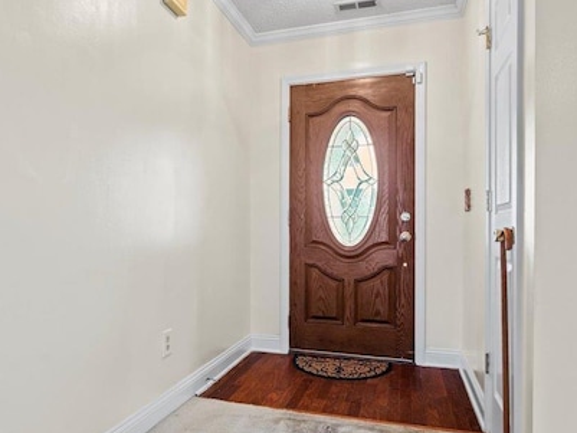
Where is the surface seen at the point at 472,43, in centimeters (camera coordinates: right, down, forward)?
(109, -102, 262)

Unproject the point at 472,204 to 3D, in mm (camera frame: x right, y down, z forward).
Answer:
(1111, -64, 2614)

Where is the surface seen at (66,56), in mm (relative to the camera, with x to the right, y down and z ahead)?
(-799, -572, 1529)

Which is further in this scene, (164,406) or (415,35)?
(415,35)

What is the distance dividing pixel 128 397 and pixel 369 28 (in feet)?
9.58

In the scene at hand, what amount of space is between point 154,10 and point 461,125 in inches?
83.1

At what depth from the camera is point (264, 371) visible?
9.24 feet

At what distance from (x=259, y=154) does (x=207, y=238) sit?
3.40ft

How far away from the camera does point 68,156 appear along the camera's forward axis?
1524 millimetres

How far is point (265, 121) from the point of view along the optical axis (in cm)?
343

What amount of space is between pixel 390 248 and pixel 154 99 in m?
1.92

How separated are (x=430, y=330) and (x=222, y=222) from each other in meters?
1.67

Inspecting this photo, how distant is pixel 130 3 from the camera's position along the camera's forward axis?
6.25ft

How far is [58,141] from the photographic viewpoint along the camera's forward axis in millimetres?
1476

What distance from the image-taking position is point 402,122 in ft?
10.3

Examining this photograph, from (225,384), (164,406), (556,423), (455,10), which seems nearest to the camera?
(556,423)

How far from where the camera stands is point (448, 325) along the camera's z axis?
9.85 feet

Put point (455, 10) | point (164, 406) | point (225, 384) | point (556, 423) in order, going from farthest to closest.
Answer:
1. point (455, 10)
2. point (225, 384)
3. point (164, 406)
4. point (556, 423)

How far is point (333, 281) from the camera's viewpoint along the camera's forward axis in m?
3.22

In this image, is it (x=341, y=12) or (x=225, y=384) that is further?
(x=341, y=12)

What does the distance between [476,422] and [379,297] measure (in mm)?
1164

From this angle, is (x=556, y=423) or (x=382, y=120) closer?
(x=556, y=423)

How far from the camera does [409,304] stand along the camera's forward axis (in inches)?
121
